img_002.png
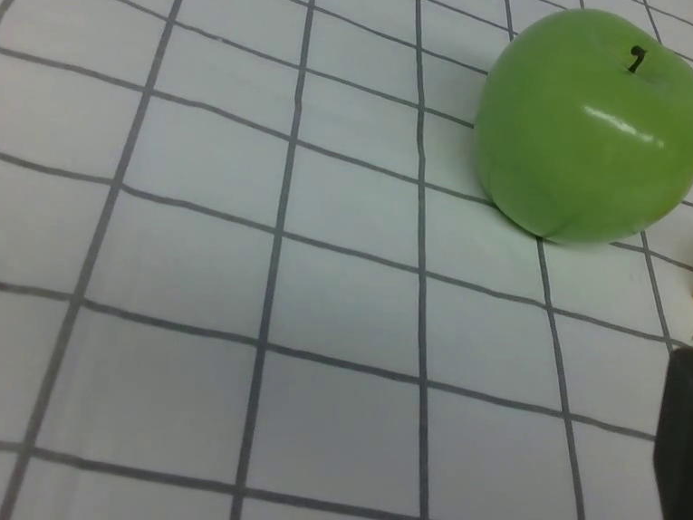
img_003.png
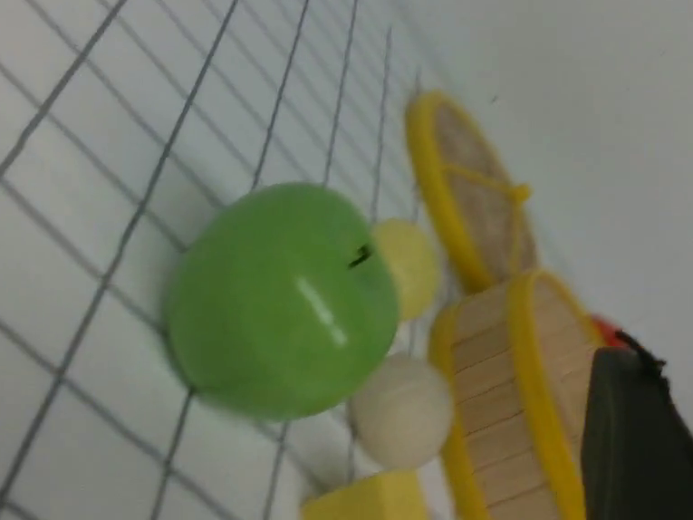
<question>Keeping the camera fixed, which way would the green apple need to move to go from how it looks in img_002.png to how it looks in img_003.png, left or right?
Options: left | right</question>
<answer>left</answer>
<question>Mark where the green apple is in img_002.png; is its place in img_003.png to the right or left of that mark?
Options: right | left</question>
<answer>left</answer>
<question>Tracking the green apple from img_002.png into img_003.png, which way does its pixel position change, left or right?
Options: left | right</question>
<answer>left</answer>
